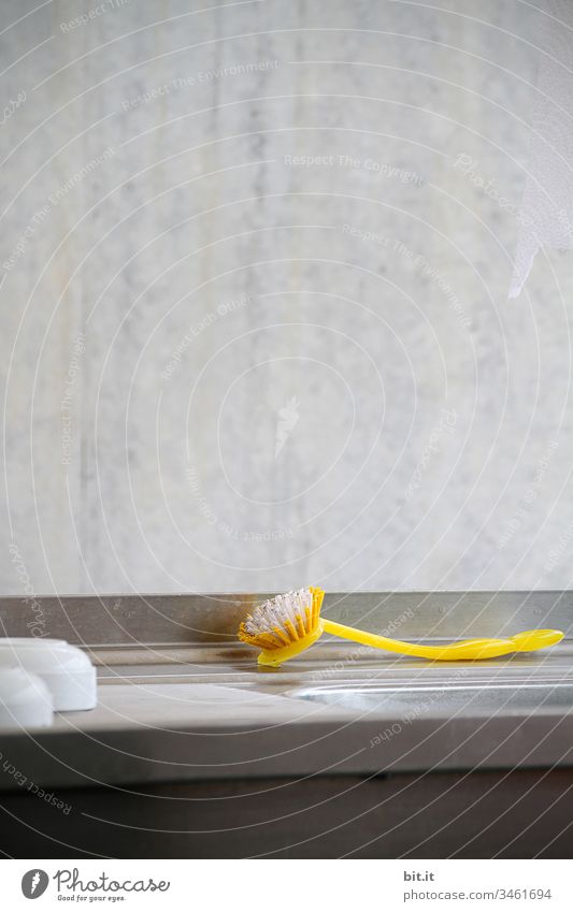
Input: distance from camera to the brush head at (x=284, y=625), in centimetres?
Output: ~121.9 centimetres
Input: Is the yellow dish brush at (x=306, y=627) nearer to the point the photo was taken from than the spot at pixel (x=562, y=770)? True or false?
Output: false
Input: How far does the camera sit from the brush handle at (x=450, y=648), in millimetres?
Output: ~1282 millimetres
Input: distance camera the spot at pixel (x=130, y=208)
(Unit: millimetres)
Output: ~1291 millimetres
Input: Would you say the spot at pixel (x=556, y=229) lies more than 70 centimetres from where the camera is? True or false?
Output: true
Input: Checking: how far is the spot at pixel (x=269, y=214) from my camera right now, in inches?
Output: ~51.8 inches
